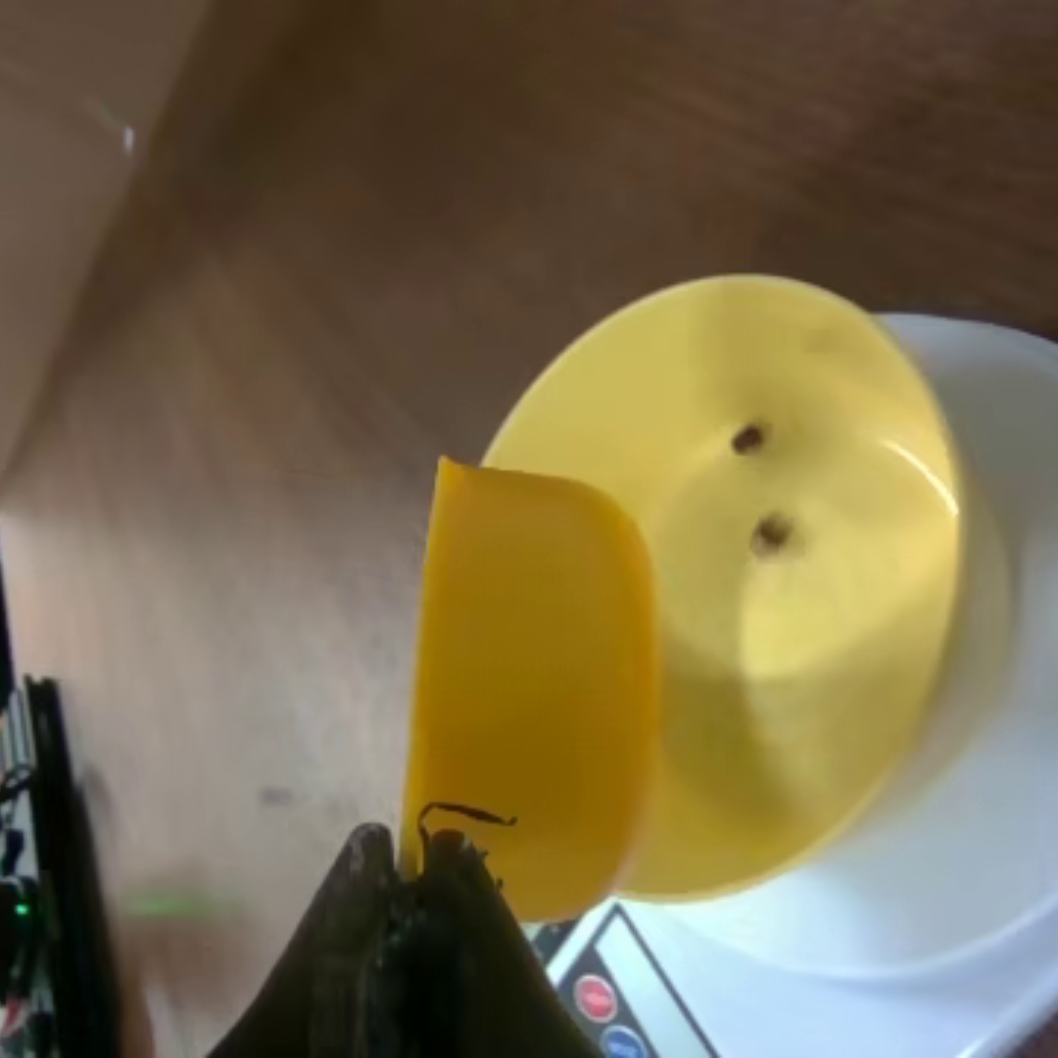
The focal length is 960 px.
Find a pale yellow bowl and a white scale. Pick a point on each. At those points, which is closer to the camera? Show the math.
Pale yellow bowl: at (797, 527), depth: about 20.9 cm
White scale: at (1053, 821), depth: about 16.3 cm
Compare the depths: 16.3 < 20.9
Closer to the camera: white scale
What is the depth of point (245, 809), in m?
0.440
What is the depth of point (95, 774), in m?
0.587
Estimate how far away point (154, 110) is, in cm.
84.9
